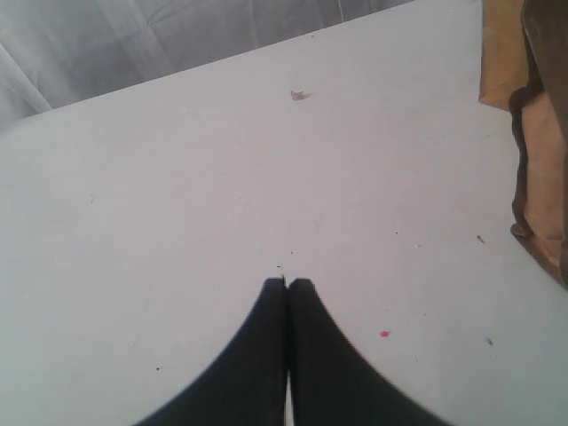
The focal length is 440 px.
> Is the spot at column 422, row 398 further back in the scene than the spot at column 479, row 108?
No.
> What distance separates the spot at column 231, row 54 from the camera in millimeters? A rough figure will do. Don't use digits.
Seven hundred forty-seven millimetres.
> is the spot at column 403, row 193 more distant from the lens than the spot at column 451, row 16
No.
